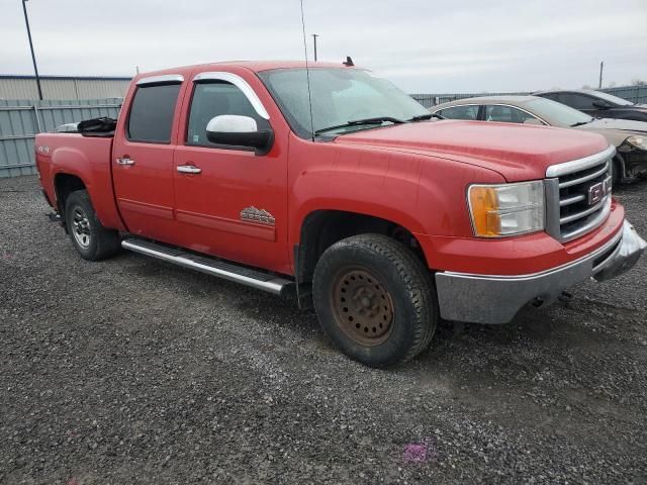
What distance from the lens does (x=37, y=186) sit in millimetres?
12703

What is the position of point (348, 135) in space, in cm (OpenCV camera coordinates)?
(16, -67, 338)

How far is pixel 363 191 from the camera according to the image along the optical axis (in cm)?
300

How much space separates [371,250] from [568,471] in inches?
56.4

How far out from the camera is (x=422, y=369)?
3.25 meters

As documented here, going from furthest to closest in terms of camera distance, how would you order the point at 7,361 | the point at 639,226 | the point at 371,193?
the point at 639,226 > the point at 7,361 > the point at 371,193

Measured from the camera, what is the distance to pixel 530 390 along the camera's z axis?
297 centimetres

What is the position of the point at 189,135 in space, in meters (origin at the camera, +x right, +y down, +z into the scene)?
(-1.04, -0.83, 4.16)

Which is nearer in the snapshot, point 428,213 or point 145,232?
point 428,213

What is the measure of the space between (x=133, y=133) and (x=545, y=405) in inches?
153

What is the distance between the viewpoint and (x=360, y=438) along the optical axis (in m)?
2.64

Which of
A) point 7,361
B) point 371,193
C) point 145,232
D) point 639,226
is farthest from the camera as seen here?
point 639,226

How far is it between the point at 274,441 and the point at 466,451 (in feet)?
3.02

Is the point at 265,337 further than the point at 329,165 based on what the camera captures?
Yes

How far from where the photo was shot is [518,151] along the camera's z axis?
110 inches

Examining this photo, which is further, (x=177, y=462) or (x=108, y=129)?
(x=108, y=129)

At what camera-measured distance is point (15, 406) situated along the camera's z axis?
304 cm

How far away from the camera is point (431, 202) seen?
275 centimetres

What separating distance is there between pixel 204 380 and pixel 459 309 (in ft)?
5.14

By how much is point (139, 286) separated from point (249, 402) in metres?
2.49

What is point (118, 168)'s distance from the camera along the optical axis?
191 inches

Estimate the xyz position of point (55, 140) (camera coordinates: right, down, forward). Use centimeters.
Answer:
(-290, -110, 579)

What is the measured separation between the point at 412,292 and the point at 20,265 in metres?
4.85
